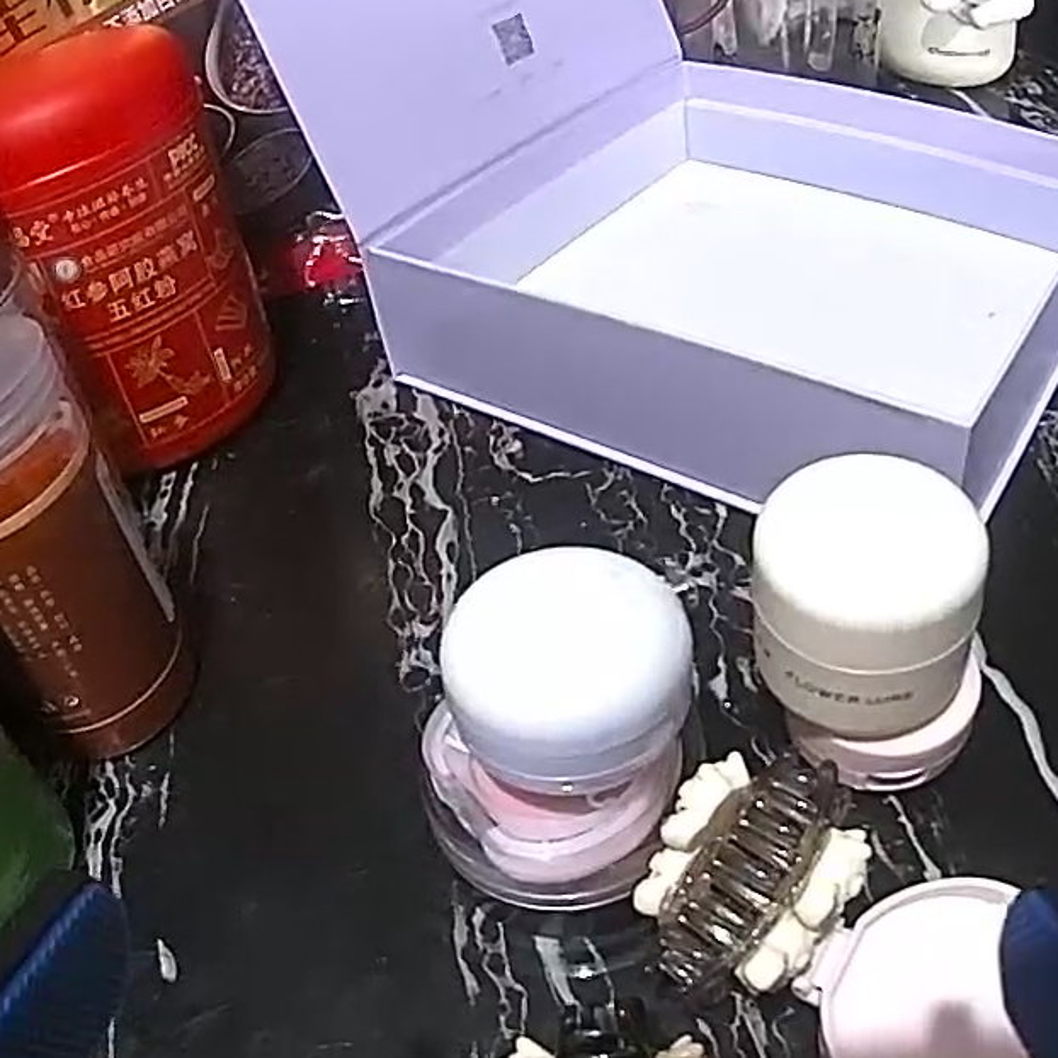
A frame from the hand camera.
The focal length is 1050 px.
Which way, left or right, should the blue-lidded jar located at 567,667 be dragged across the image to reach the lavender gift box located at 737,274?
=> right
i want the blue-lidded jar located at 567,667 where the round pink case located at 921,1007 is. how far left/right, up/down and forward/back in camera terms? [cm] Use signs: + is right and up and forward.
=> [7.4, -7.3, 0.0]
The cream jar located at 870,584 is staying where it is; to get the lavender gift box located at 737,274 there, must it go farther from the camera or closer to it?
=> closer
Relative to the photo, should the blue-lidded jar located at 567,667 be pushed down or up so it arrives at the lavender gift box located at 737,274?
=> up
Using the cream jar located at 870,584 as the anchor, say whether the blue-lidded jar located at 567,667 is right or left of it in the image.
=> left
